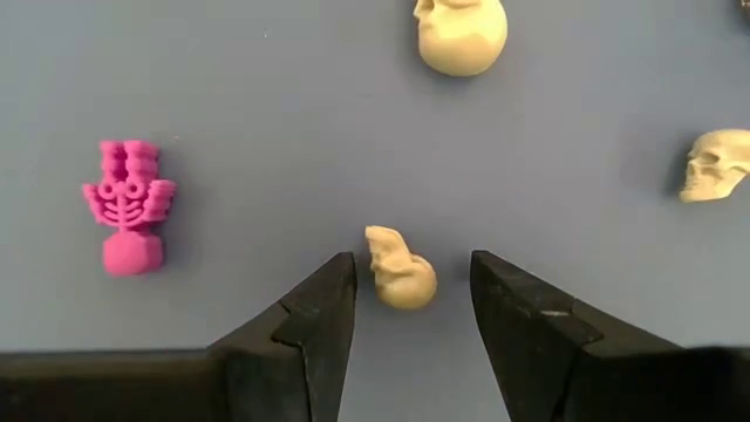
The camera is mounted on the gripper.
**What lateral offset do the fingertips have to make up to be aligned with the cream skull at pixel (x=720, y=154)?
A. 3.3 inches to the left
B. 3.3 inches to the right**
B.

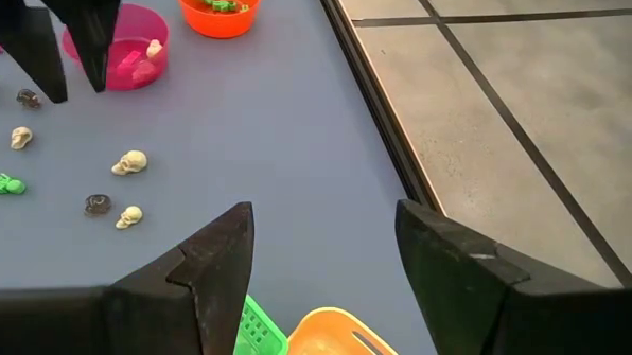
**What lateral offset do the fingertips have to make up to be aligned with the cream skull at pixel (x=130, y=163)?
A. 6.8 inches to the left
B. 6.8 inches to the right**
A.

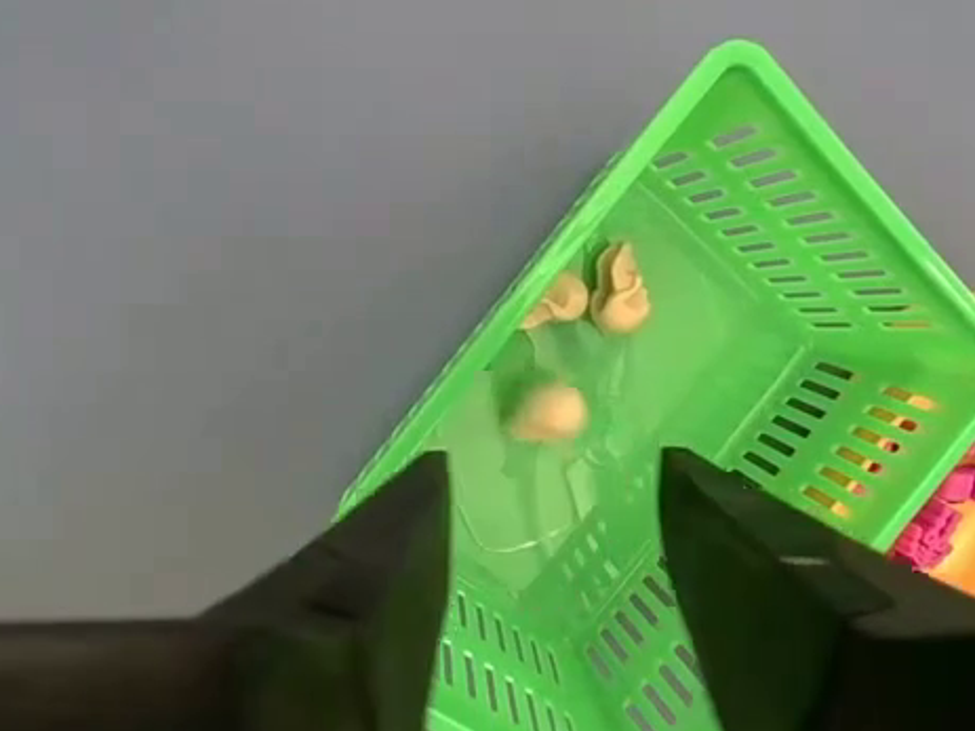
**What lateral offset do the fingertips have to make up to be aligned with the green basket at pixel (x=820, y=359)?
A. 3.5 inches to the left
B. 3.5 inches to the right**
B.

